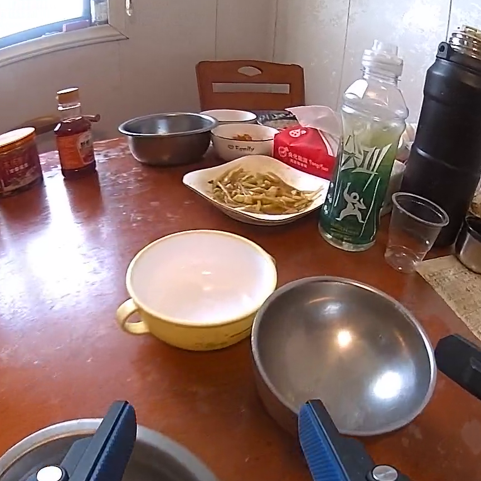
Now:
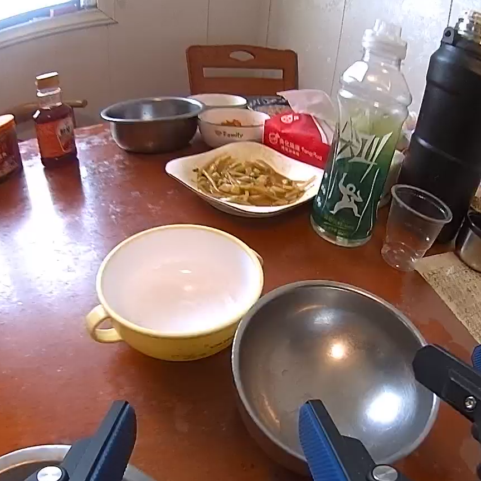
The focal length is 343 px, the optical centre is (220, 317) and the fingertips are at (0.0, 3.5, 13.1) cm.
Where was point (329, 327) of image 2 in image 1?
[337, 318]
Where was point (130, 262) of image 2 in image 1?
[155, 264]
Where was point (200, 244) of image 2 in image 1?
[219, 248]
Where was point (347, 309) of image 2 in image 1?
[353, 302]
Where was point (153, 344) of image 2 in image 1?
[179, 333]
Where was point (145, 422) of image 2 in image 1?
[169, 405]
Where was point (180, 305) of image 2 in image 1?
[201, 302]
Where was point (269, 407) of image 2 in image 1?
[285, 389]
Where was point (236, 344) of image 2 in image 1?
[254, 333]
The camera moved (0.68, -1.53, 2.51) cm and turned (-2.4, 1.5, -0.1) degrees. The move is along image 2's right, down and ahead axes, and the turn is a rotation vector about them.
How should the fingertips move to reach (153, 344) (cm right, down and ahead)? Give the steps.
Same point in image 1: (179, 333)
Lens distortion: small
With the camera's turn undone = (179, 333) rotated by (2.4, -1.5, 0.1) degrees = (170, 319)
Disparity in y = 319 − 344 = -25 px
Pixels from centre = 319 − 317 = 2 px
Depth = (focal length × move down − pixels from centre × move ahead) / disparity = (343 × (-1.53) − 2 × 2.51) / (-25) = (-524.79 − 5.02) / (-25) = -529.81 / (-25) = 21.2 cm
Right of the camera = (x − centre x) × depth / focal length = (153 − 220) × 21.2 / 343 = -4.1 cm
Down from the camera = (y − centre y) × depth / focal length = (344 − 317) × 21.2 / 343 = 1.7 cm
Offset = (right, down, depth) − fingertips = (-4.1, 1.7, 21.2) − (0.0, 3.5, 13.1) = (-4.1, -1.8, 8.1) cm
Would the fingertips close on that exact spot? no
